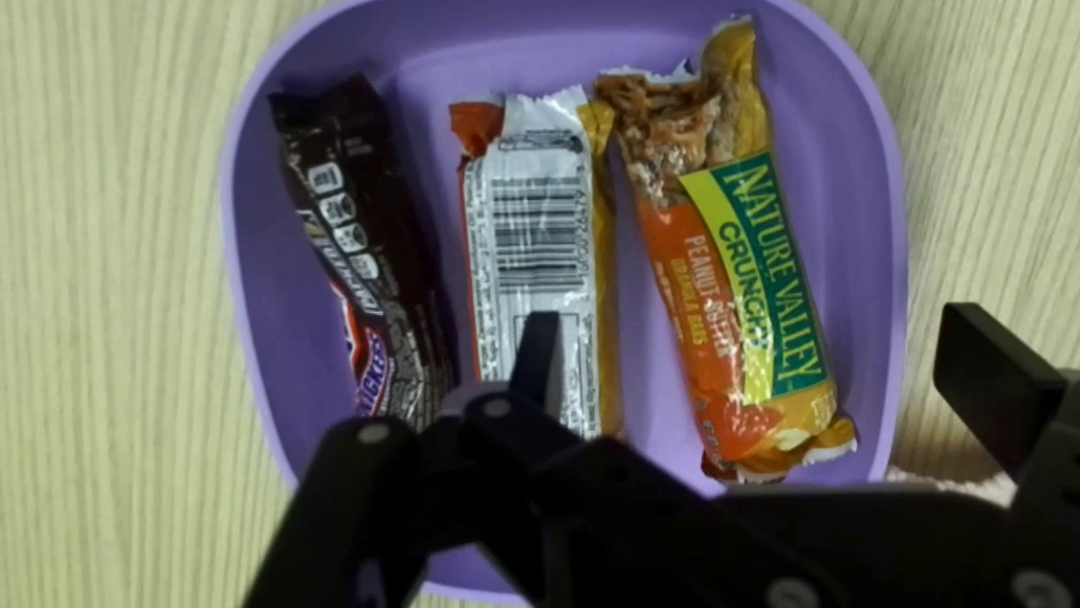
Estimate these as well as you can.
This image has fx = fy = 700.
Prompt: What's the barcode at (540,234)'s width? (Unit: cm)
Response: About 2.3 centimetres.

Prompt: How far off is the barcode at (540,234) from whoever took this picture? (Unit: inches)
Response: It's about 7.3 inches away.

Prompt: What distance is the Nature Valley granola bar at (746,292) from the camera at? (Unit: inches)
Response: That's 7.3 inches.

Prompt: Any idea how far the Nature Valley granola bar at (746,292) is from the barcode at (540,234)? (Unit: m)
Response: Roughly 0.057 metres.

